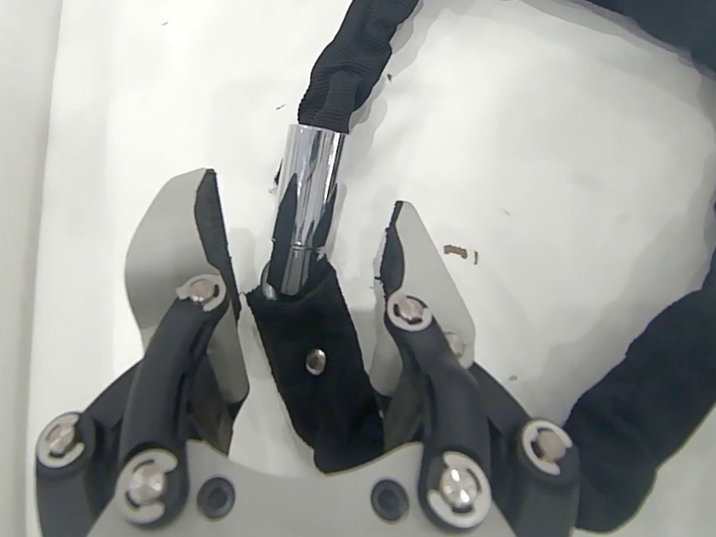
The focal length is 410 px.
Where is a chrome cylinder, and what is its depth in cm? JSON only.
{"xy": [310, 167], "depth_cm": 11.5}
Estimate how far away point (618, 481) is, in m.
0.09
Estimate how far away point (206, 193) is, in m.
0.11
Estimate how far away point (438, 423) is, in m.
0.07
